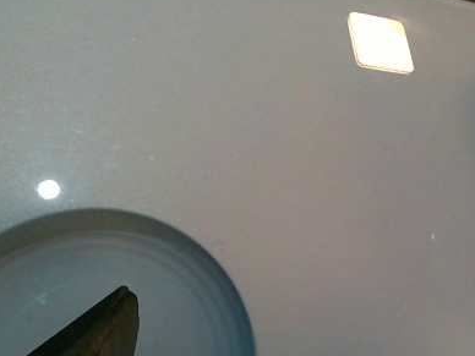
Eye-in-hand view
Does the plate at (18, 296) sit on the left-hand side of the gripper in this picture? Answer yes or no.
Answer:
Yes
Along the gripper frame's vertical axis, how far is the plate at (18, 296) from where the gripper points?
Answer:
13.0 cm down
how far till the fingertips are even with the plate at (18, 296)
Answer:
15.6 cm
